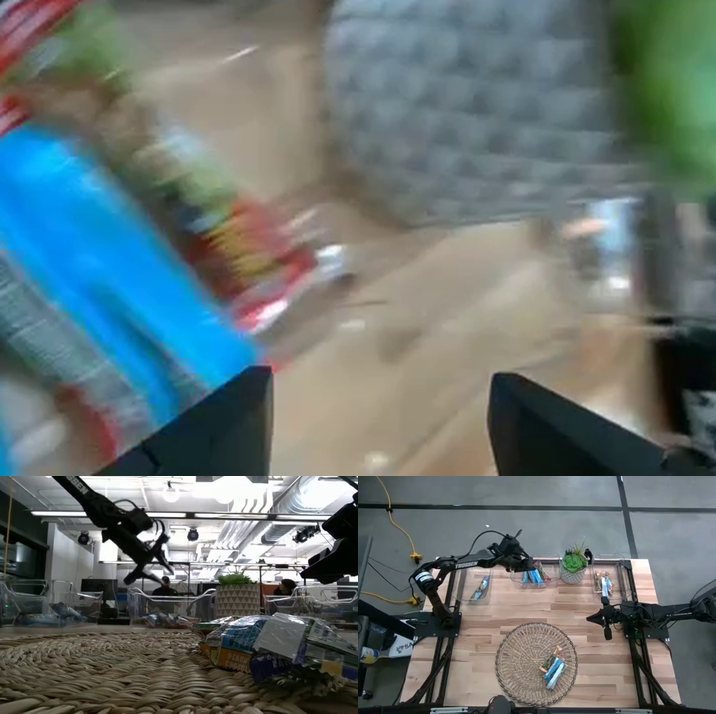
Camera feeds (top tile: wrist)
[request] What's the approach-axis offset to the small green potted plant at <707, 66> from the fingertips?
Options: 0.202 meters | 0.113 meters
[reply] 0.113 meters
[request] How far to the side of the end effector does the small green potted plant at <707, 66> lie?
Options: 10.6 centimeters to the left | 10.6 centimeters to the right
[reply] 10.6 centimeters to the right
